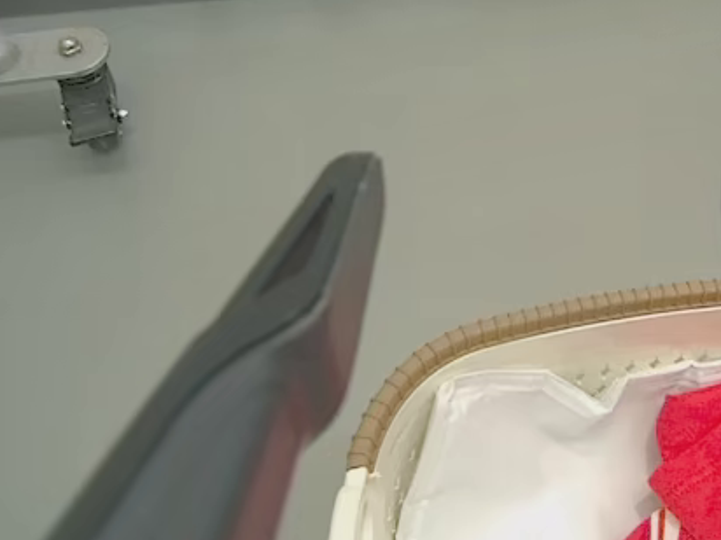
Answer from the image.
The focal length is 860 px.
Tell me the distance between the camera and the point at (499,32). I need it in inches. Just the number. 27.3
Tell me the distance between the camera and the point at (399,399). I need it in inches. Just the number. 14.4
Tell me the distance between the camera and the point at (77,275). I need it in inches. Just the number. 23.5
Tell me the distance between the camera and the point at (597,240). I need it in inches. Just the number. 22.6
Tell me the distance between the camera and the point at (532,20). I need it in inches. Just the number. 27.6
